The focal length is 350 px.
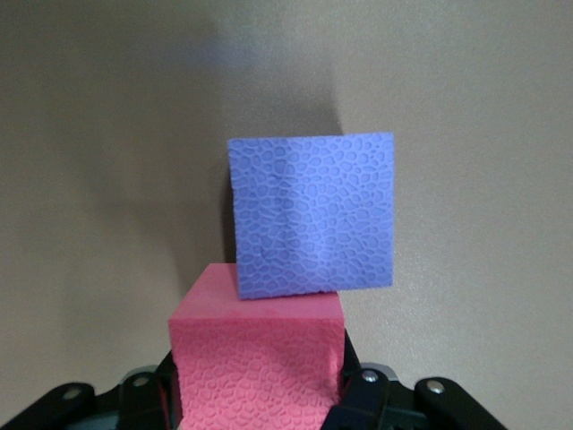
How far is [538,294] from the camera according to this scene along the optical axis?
19.6 cm

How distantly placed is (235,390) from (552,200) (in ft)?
0.621

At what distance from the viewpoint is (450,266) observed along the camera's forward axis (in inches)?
7.72

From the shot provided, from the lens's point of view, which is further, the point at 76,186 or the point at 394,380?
the point at 76,186

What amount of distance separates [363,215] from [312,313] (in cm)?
3.9

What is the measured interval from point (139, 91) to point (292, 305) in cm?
14.3

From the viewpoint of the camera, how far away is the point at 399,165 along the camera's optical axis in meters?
0.188

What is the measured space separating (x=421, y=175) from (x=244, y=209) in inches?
4.36

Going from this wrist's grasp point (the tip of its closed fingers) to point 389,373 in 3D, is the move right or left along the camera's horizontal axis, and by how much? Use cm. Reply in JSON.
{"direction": "right", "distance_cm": 4.7}

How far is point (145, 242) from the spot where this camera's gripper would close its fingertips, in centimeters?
9.2

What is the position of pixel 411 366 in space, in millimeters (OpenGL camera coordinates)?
(74, -91, -207)

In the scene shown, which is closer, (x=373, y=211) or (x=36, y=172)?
(x=373, y=211)

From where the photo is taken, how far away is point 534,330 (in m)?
0.200

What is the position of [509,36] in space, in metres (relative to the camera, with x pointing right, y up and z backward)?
(0.113, 0.092, -0.175)

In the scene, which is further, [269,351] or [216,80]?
[216,80]

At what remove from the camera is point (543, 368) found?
20.3cm

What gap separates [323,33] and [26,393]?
283mm

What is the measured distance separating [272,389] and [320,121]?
0.131m

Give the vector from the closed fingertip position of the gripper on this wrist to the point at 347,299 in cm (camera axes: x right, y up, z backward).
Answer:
(4.5, 1.1, -3.8)

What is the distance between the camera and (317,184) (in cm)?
12.4

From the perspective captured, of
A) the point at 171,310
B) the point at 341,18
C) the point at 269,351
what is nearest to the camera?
the point at 269,351

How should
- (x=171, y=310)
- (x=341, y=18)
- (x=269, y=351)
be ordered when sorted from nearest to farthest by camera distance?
(x=269, y=351) → (x=341, y=18) → (x=171, y=310)

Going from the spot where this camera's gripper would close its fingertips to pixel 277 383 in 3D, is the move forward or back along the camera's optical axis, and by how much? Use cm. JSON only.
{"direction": "back", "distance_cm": 4.6}

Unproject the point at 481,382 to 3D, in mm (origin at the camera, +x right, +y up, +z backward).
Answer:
(116, -100, -207)

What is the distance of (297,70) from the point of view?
0.182 metres

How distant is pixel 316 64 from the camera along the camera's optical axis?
181 mm

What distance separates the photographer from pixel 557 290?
195mm
